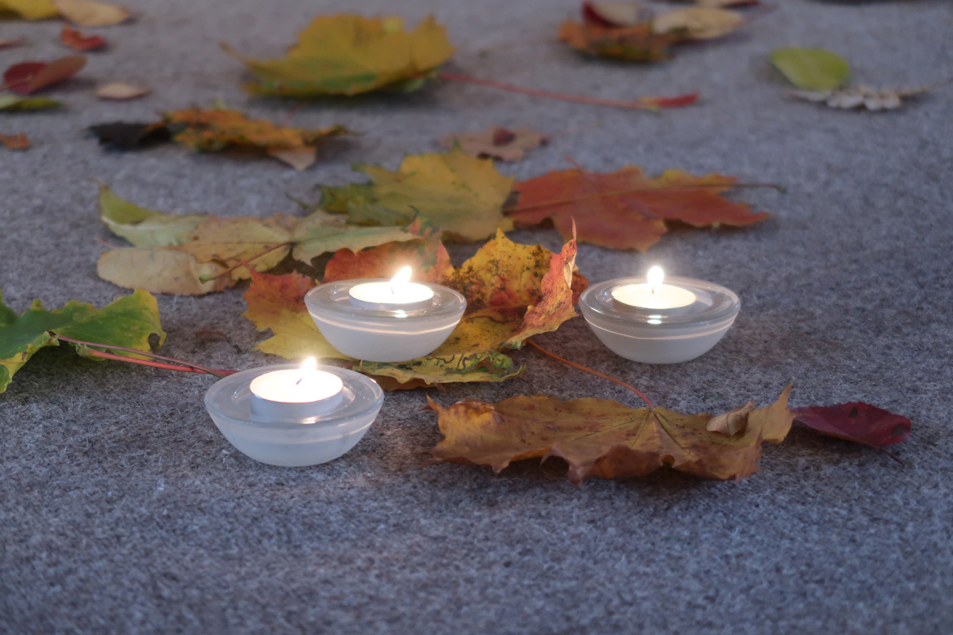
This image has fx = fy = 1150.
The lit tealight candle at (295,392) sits 47.7 centimeters from the camera.
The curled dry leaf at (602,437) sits 48.5 centimeters from the camera.
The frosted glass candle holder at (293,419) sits 46.9 centimeters from the camera.
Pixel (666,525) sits 46.3 centimeters from the camera.
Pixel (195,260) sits 64.5 centimeters from the camera.
